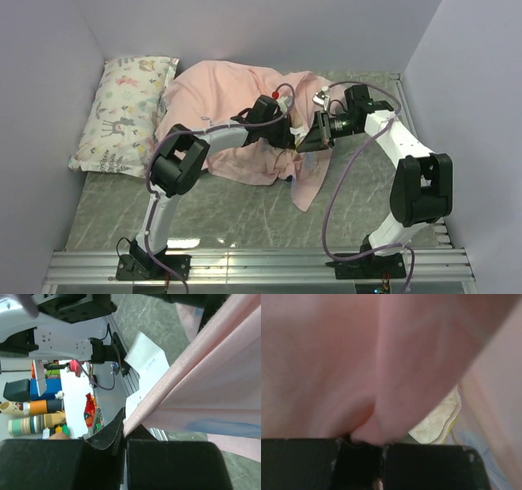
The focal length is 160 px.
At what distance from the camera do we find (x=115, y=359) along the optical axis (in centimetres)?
61.0

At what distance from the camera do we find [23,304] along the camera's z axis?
0.17 m

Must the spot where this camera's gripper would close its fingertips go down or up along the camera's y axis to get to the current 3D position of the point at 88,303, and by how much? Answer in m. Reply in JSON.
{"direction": "up", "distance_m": 0.103}

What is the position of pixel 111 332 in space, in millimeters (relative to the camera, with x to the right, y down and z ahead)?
(-96, -255, 702)

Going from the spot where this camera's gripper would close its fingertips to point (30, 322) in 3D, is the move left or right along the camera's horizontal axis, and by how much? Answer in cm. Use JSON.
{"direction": "left", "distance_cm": 13.2}

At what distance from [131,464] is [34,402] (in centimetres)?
322.0

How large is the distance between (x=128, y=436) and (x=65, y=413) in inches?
110.20

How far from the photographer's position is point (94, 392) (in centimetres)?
111.8

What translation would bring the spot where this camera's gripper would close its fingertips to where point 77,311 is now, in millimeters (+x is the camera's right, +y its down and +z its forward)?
(-54, -102, 17)

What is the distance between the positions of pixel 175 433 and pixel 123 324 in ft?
1.40

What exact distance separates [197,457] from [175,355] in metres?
0.35

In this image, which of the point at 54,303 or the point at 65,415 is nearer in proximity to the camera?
the point at 54,303

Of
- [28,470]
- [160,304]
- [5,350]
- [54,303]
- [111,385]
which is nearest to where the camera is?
[28,470]

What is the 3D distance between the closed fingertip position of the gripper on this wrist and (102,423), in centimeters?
89.7

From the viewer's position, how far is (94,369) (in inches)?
41.86

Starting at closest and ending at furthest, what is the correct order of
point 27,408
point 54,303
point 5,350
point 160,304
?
point 54,303, point 5,350, point 160,304, point 27,408

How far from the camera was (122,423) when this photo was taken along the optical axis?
0.338ft

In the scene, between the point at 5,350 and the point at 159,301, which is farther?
the point at 159,301

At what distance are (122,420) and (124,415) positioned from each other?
0.040 feet

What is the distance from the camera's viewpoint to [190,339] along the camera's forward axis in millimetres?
308

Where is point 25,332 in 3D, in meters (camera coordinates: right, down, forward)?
(-0.228, -0.122, 0.331)

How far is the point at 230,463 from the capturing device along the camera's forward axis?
0.26 m

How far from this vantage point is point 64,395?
2744mm

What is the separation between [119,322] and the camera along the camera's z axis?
62.2cm

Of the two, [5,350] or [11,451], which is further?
[5,350]

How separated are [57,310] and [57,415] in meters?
2.81

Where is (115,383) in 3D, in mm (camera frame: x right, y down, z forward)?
(-82, -36, 719)
